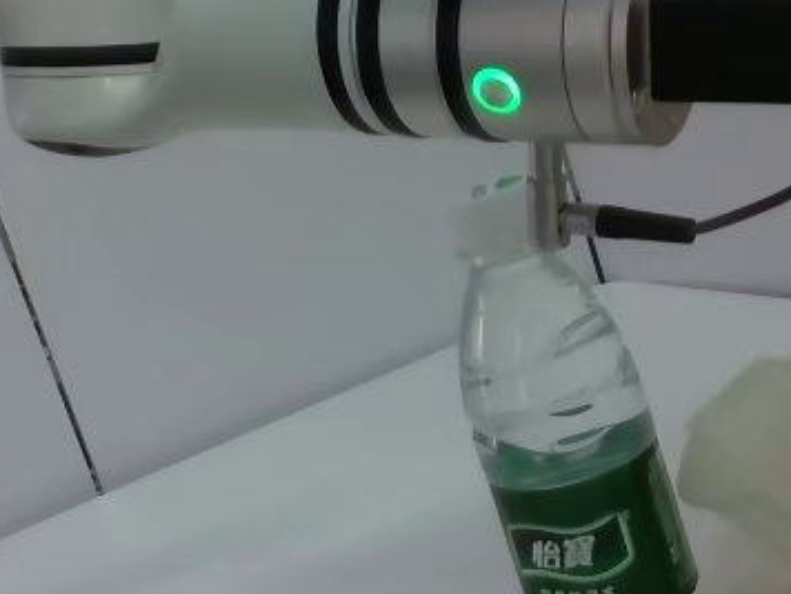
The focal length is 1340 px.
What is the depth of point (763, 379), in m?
0.543
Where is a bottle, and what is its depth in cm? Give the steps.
Location: (554, 401)
Edges: (482, 467), (650, 417)
Span in pixels = √((650 − 482)² + (467 − 417)²) = 175 px
Actual span ≈ 5.8 cm
Depth = focal length × actual span / span in pixels = 1340 × 5.8 / 175 = 44.4 cm
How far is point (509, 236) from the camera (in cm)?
43.3
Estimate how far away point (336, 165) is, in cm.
93.9
